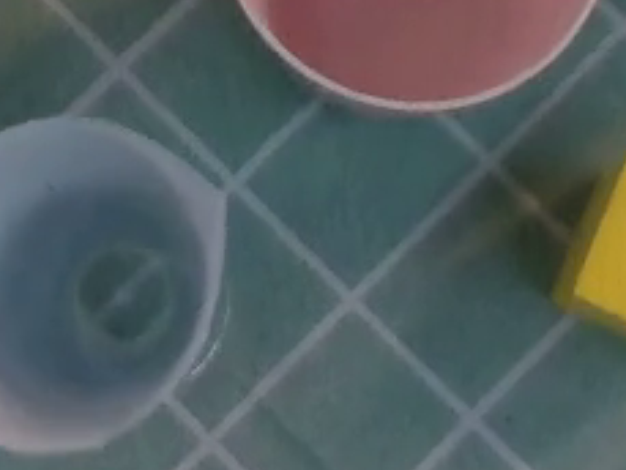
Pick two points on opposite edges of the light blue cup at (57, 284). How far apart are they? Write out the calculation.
Physical size ≈ 5.6 cm
Edge pixels: (43, 451), (71, 119)
Size in the image = √((71 - 43)² + (451 - 119)²) = 333 px
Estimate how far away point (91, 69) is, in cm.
40.5
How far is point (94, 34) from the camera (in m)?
0.406
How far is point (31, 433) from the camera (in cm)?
27.3
